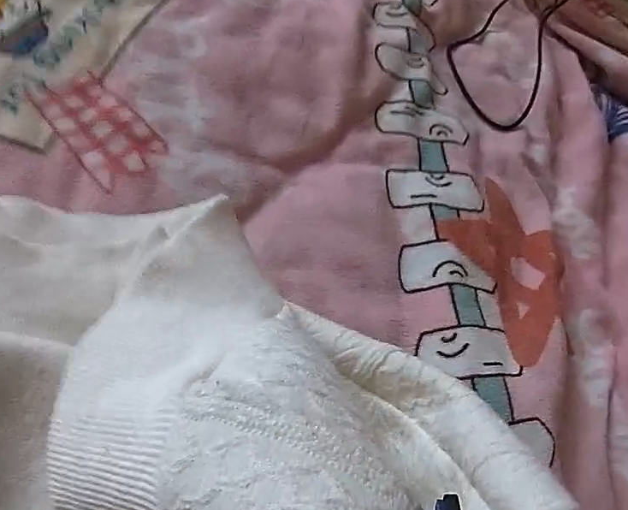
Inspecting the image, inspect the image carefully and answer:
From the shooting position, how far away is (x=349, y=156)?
347 mm

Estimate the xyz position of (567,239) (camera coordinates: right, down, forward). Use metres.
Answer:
(0.213, -0.021, 0.413)

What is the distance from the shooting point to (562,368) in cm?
35.2

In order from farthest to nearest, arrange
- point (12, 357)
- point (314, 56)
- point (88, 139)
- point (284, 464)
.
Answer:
point (314, 56) > point (88, 139) > point (12, 357) > point (284, 464)

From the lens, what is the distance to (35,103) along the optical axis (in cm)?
27.0

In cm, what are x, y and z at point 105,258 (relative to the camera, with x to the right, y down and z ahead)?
(-9.4, -0.2, 22.5)

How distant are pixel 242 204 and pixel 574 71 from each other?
42.5 centimetres

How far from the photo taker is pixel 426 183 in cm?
36.7

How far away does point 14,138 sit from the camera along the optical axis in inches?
10.06

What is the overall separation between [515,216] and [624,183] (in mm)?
166

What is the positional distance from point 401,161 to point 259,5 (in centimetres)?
16.5

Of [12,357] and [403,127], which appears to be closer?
[12,357]

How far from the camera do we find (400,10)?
17.38 inches

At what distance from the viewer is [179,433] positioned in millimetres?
106

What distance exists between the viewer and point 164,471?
0.10 metres

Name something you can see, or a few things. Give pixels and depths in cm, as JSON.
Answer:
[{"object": "pink blanket", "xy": [265, 31], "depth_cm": 36.3}]

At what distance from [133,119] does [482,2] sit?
411 millimetres

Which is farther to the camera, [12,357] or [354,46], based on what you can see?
[354,46]
